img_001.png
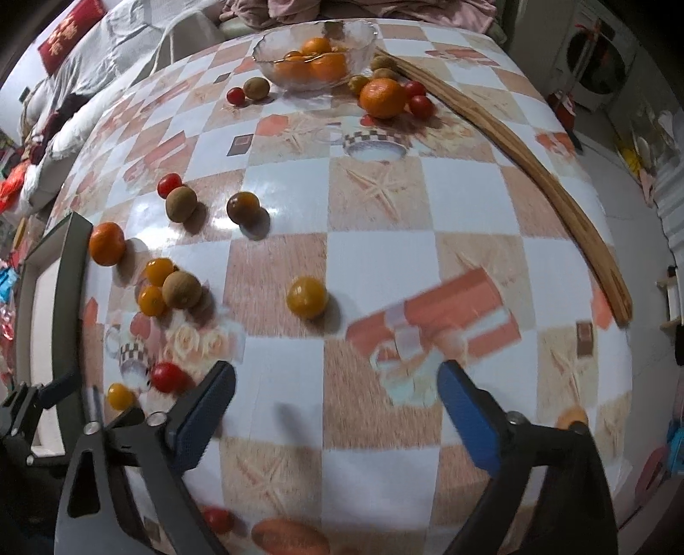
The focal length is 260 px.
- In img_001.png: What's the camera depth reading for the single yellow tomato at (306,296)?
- 0.132 m
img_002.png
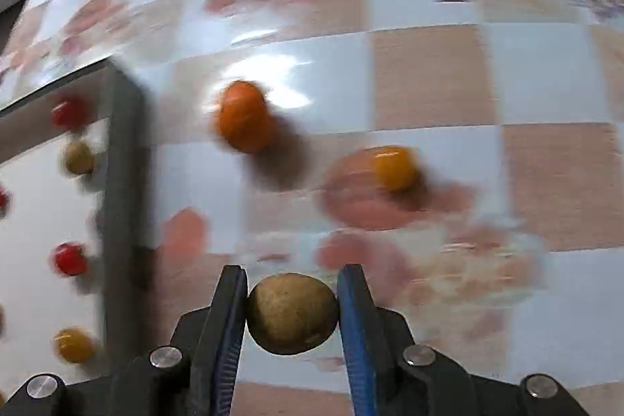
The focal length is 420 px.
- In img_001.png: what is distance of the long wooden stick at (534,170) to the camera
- 0.145 m
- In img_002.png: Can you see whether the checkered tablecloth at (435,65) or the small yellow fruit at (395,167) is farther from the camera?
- The checkered tablecloth
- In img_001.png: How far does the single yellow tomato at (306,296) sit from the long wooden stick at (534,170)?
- 0.196 m
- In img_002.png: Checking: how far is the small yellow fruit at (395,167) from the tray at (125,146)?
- 0.153 m
